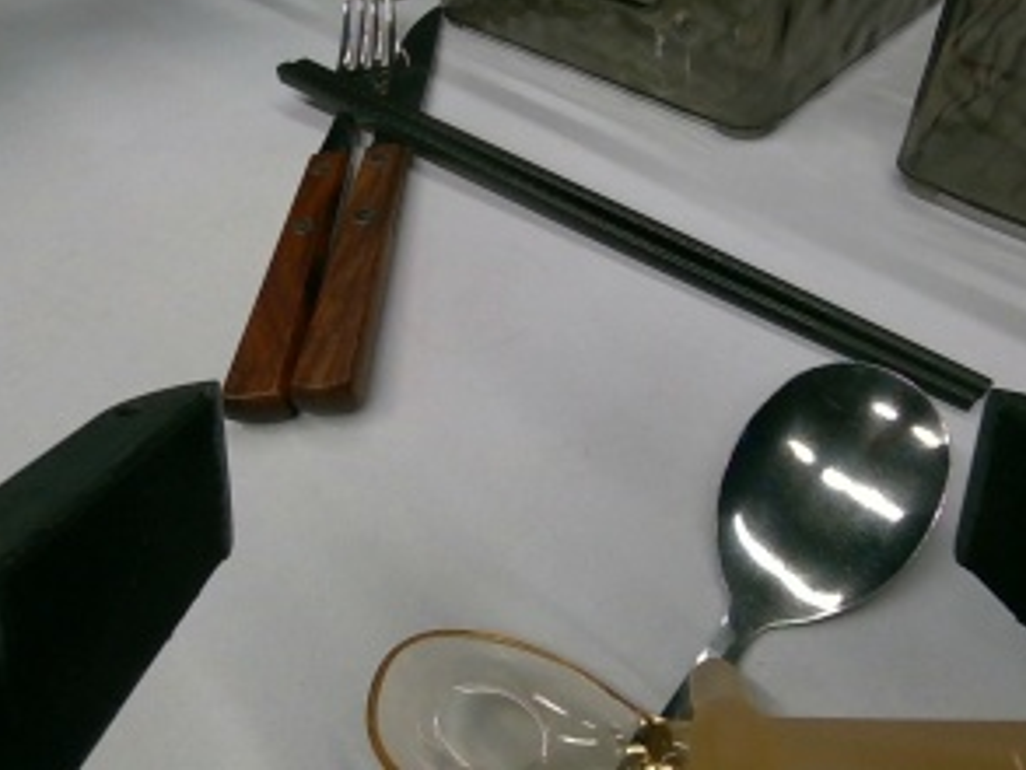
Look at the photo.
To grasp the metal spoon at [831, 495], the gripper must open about 0.04 m.
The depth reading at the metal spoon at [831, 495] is 0.14 m.
